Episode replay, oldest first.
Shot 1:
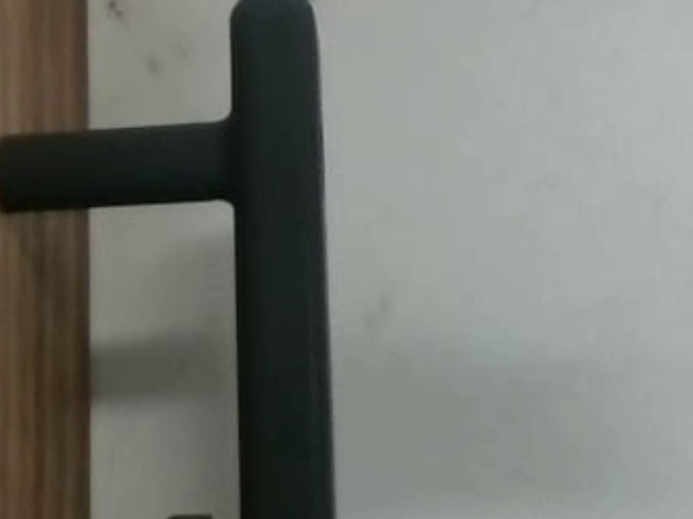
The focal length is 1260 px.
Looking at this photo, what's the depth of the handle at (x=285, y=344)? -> roughly 199 mm
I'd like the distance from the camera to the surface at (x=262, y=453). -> roughly 196 mm
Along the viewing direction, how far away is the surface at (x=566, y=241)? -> roughly 270 mm
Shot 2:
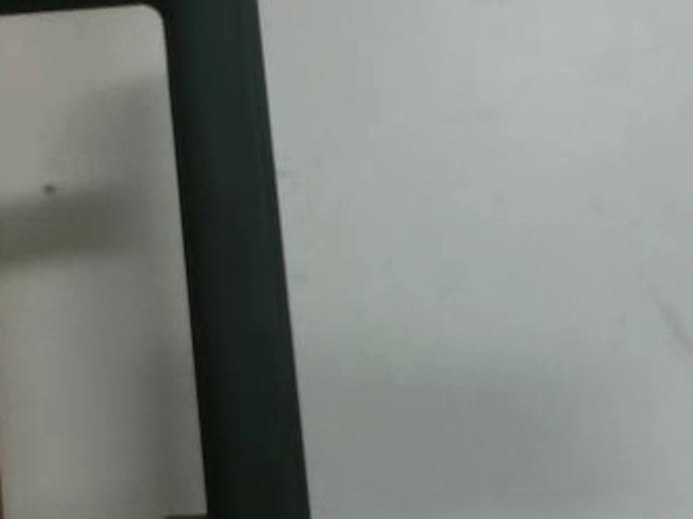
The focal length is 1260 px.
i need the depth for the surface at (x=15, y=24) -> roughly 265 mm
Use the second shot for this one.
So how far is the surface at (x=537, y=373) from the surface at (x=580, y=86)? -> roughly 61 mm
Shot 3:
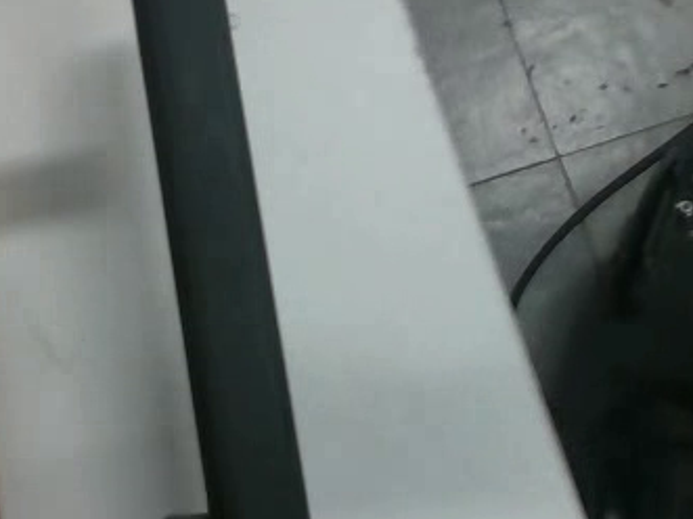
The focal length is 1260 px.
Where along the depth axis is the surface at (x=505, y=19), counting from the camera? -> roughly 926 mm
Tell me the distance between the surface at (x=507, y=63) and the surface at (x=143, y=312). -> roughly 689 mm
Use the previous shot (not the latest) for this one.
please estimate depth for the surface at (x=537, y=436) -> roughly 254 mm
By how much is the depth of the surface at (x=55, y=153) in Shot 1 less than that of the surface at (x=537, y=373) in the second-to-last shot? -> 44 mm
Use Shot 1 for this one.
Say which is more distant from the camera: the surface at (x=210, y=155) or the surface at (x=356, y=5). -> the surface at (x=356, y=5)
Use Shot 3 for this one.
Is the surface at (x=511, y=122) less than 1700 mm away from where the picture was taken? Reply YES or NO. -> YES
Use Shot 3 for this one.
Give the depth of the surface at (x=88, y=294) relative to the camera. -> roughly 264 mm
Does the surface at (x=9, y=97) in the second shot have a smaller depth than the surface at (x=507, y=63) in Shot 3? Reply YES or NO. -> YES
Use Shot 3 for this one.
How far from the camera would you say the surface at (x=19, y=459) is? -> roughly 256 mm
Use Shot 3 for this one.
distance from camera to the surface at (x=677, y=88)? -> roughly 925 mm
